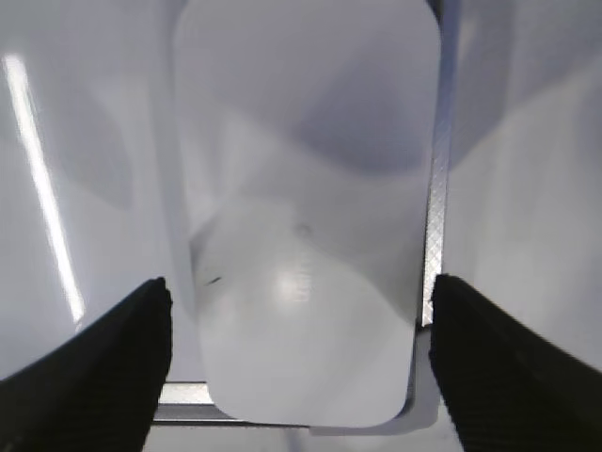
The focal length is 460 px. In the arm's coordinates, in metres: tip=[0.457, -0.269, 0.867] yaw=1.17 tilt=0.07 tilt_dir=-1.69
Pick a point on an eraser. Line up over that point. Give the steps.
Eraser: pixel (301, 188)
Going straight down, the gripper lands at: (301, 272)
Error right in the picture ≈ 0.000 m
Error up in the picture ≈ 0.026 m
Picture right, in the arm's axes = (cos(yaw), sin(yaw)) = (cos(1.17), sin(1.17)) = (0.390, 0.921)
Picture up, in the arm's axes = (-sin(yaw), cos(yaw)) = (-0.921, 0.390)
Move = error right × picture right + error up × picture up = 0.000 × (0.390, 0.921) + 0.026 × (-0.921, 0.390) = (-0.024, 0.010) m
Goal = tip + move = (0.457, -0.269) + (-0.024, 0.010) = (0.433, -0.259) m
Length of the move = √((-0.024)² + 0.010²) = 0.026 m
Lined up already (within 0.02 m)? 0.026 ≥ 0.02, so no
